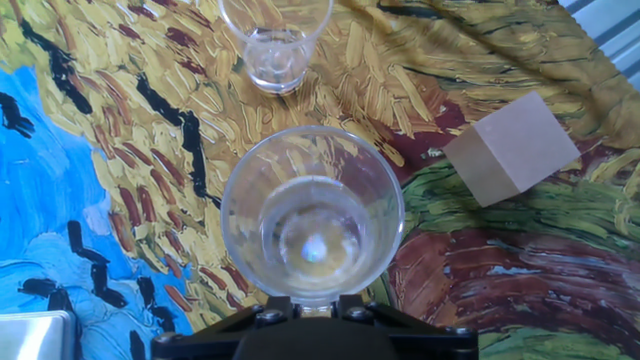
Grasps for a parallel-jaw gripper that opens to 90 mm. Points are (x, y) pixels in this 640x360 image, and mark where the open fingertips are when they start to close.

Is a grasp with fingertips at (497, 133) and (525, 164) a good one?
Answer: No

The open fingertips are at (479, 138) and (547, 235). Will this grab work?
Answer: No

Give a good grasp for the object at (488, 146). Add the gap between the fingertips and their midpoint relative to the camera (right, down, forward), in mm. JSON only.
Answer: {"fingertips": [[482, 109], [523, 202]], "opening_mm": 79, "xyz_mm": [139, -16, 351]}

